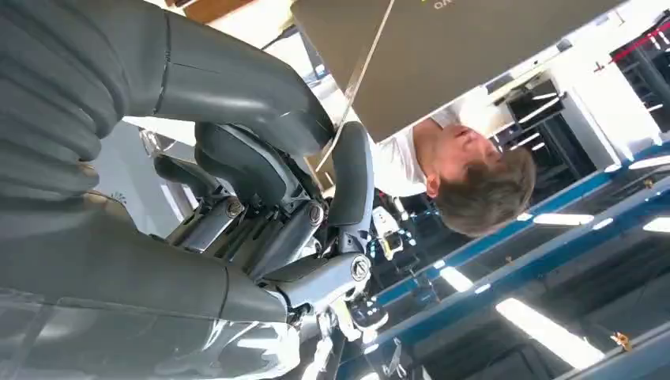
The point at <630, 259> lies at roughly 3.3 m from the camera.
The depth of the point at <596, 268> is 3.4 m.
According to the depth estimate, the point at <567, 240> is 3.8 m from the camera.
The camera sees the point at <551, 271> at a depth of 3.8 m.
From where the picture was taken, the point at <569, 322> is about 3.0 m away.
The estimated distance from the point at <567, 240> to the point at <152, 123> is 4.5 m.
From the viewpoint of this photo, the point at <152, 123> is 0.6 m away.
